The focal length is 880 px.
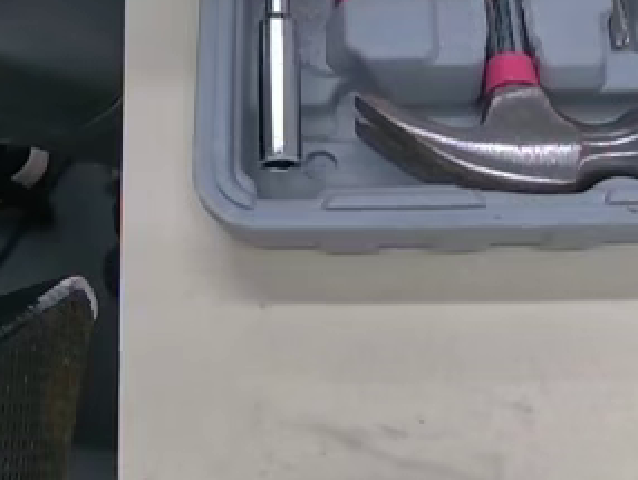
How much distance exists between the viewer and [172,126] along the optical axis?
0.718ft

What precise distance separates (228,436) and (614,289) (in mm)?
92

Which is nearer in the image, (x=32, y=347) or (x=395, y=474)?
(x=32, y=347)

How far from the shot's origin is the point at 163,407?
193 mm

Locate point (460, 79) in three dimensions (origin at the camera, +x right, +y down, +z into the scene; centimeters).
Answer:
(3.3, -3.8, 20.5)

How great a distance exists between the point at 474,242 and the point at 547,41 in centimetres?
5.2

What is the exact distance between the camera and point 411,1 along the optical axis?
20.7 cm

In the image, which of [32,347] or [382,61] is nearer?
[32,347]

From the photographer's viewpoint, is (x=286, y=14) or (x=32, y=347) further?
(x=286, y=14)

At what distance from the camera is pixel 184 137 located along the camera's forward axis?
21.7 cm

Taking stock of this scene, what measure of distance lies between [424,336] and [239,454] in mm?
48

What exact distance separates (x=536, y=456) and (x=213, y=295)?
80mm

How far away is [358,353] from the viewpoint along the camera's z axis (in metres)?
0.195

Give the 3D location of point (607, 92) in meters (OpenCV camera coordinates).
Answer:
(0.067, -0.034, 0.203)

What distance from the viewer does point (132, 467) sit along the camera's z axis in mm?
189

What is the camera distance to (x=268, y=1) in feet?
0.688

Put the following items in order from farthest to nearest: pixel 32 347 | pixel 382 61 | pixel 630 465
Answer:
1. pixel 382 61
2. pixel 630 465
3. pixel 32 347

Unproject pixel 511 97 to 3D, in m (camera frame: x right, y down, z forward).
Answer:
(0.044, -0.032, 0.197)

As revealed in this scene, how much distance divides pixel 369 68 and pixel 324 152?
2.3 centimetres

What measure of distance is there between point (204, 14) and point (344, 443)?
0.105m

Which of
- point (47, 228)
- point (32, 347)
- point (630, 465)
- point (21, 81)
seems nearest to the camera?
point (32, 347)

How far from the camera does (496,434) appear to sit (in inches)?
7.36

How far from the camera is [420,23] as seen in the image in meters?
0.205
